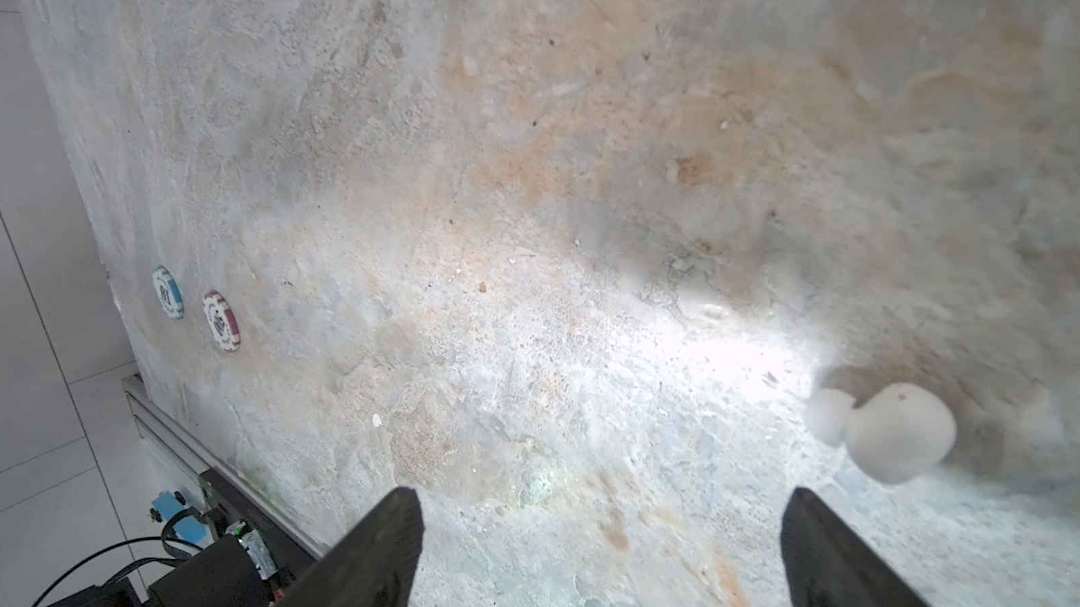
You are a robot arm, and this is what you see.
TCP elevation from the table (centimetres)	4.8
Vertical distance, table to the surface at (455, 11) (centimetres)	0.0
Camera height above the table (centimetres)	11.1
